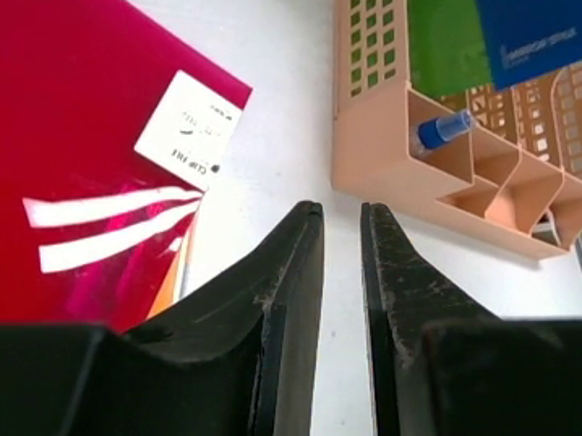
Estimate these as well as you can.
Query: the white label located at (x=190, y=127) how wide
Result: The width across the white label located at (x=190, y=127) works out to 2.1 inches.
Query: Which object has the greater depth, the white label located at (x=190, y=127) or the red notebook?
Result: Between the white label located at (x=190, y=127) and the red notebook, the more distant from the lens is the white label.
